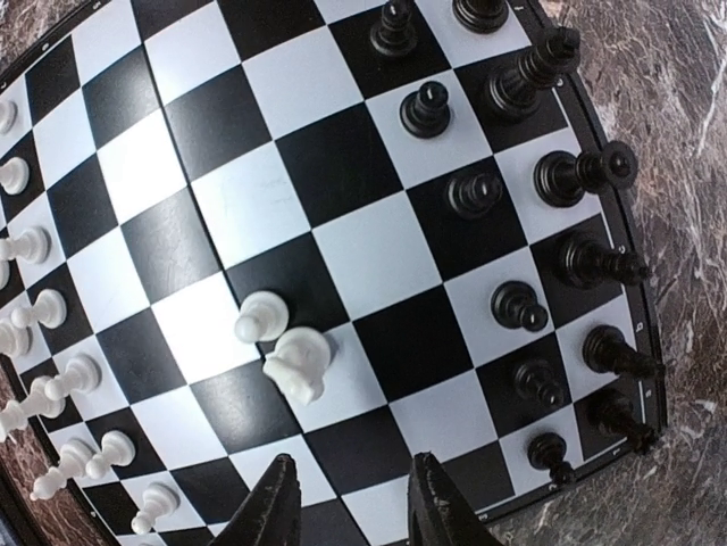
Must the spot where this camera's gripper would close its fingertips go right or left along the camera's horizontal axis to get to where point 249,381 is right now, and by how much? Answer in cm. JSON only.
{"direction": "left", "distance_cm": 3.6}

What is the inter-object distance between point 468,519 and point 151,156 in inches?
5.52

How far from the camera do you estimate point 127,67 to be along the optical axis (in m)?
0.117

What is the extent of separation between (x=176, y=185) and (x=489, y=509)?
0.170 m

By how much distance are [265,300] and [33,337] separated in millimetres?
116

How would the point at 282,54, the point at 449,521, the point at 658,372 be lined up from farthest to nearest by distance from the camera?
the point at 282,54
the point at 658,372
the point at 449,521

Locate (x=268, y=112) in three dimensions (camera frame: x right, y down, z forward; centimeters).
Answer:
(-2.7, -5.2, 11.7)

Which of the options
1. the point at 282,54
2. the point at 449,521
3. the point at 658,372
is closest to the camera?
the point at 449,521

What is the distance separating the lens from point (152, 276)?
0.409 feet

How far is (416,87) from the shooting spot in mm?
114

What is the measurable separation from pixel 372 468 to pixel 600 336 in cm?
9.4

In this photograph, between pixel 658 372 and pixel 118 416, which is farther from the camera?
pixel 118 416

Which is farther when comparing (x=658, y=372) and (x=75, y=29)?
(x=75, y=29)

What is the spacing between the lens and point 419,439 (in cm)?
12.8

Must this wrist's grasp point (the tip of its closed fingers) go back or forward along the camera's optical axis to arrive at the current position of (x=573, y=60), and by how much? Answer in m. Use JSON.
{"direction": "back", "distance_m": 0.019}

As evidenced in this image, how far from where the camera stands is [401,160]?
0.385 ft

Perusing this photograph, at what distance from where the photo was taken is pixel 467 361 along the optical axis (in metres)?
0.124

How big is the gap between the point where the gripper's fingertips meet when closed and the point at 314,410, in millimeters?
38

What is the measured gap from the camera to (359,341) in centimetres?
12.5

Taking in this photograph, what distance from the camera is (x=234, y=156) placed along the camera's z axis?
0.391 ft

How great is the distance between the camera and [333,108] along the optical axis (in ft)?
0.381

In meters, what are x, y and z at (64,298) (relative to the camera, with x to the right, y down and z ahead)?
(-0.117, 0.010, 0.128)

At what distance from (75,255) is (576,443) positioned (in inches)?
8.28

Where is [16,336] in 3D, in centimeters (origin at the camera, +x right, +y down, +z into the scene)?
(-14.6, 2.7, 12.4)

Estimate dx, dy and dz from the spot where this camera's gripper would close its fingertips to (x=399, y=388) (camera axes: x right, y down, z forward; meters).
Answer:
(0.015, -0.014, 0.032)

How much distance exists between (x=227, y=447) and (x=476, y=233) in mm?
117

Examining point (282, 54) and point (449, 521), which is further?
point (282, 54)
